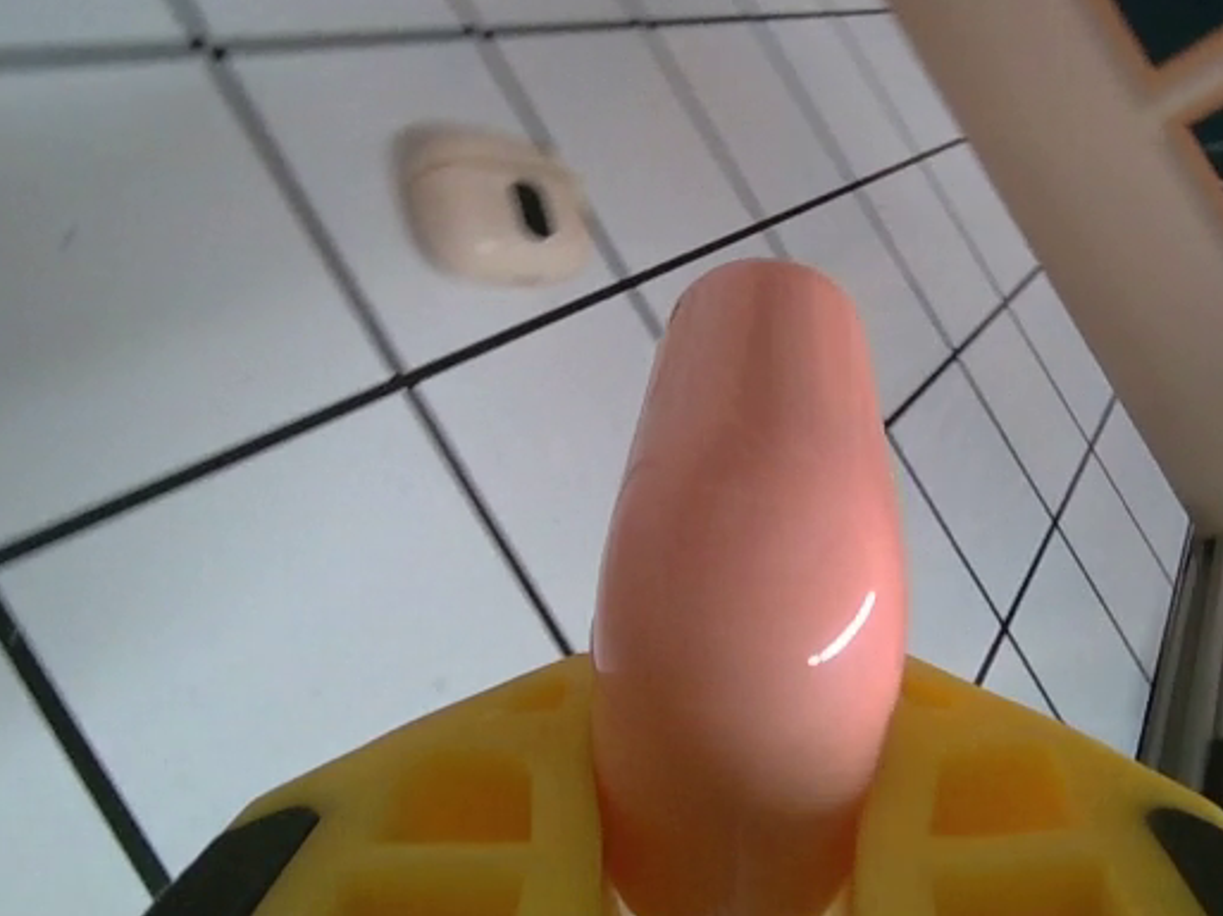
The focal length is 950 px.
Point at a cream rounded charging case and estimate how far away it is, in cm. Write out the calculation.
Pixel: (494, 203)
Endpoints: (406, 206), (585, 206)
Span in the image = 585 - 406 = 179 px
Physical span ≈ 5.2 cm
Depth = focal length * physical span / span in the image = 950 * 5.2 / 179 = 27.6 cm
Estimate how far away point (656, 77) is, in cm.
39.1
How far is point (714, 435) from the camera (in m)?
0.07
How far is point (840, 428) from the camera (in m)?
0.07
